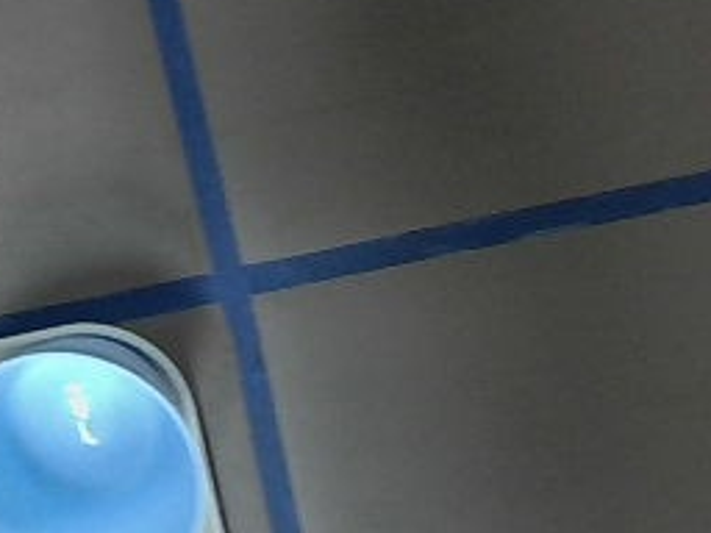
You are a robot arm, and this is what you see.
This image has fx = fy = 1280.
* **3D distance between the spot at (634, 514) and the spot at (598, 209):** 0.095 m
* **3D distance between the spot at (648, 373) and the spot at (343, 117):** 0.121 m
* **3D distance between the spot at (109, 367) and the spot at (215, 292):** 0.039 m
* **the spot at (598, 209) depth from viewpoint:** 0.394 m
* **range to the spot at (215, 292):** 0.381 m
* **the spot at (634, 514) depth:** 0.406 m
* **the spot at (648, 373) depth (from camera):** 0.402 m
